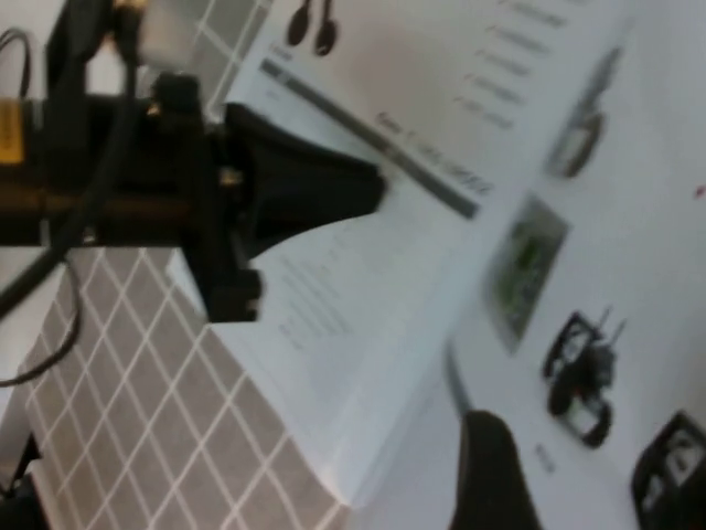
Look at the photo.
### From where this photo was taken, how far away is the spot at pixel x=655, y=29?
Approx. 23.2 centimeters.

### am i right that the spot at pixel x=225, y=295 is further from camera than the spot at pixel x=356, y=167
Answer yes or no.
No.

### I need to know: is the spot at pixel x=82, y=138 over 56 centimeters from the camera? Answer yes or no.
No.

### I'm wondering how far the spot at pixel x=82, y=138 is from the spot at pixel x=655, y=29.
Approx. 20.3 centimeters.

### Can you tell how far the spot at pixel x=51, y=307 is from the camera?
Approx. 58.1 centimeters.

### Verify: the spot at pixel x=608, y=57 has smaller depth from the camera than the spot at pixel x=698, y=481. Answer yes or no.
No.

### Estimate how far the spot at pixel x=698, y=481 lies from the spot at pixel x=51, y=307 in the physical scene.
Approx. 52.9 centimeters.

